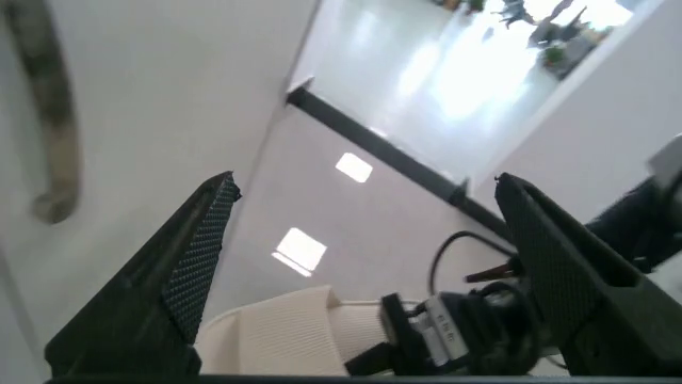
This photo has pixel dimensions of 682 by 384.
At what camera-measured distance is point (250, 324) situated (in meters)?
0.289

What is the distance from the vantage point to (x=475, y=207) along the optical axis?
134.3 centimetres

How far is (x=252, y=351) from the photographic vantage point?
27.2 cm

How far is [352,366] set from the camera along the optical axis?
279 mm

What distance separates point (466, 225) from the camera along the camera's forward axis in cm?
138.2

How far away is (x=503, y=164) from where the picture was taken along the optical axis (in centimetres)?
126.0

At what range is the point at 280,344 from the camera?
278 mm
